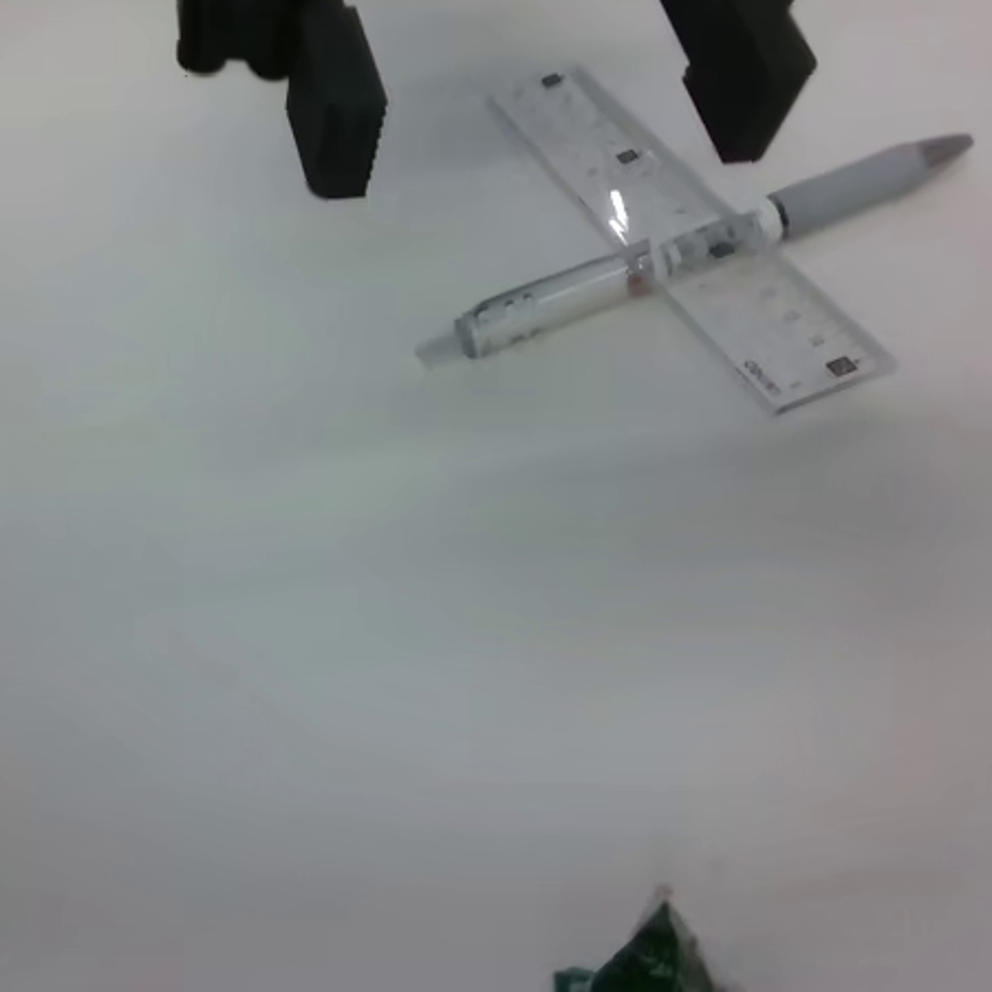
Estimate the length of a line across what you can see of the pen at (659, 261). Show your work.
True size ≈ 13.9 cm
Edges: (455, 339), (971, 144)
Size in pixels = √((971 - 455)² + (339 - 144)²) = 552 px
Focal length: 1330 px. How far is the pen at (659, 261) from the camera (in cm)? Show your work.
Distance from the camera = focal length × true size / size in pixels = 1330 × 13.9 / 552 = 33.5 cm
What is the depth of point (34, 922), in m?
0.259
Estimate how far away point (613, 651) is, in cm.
27.3
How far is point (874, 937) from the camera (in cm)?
23.1
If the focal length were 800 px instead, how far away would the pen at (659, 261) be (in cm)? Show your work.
Distance from the camera = focal length × true size / size in pixels = 800 × 13.9 / 552 = 20.1 cm
